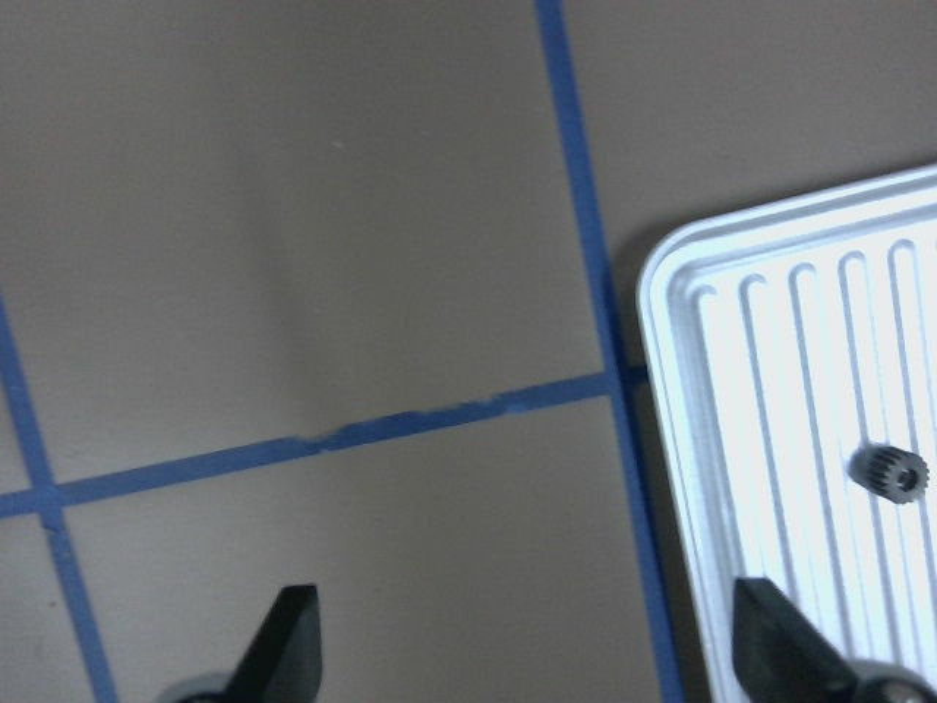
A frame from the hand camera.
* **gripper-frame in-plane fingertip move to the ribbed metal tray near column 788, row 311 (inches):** 4.6 to the right, 2.5 up
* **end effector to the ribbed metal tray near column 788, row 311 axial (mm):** 120
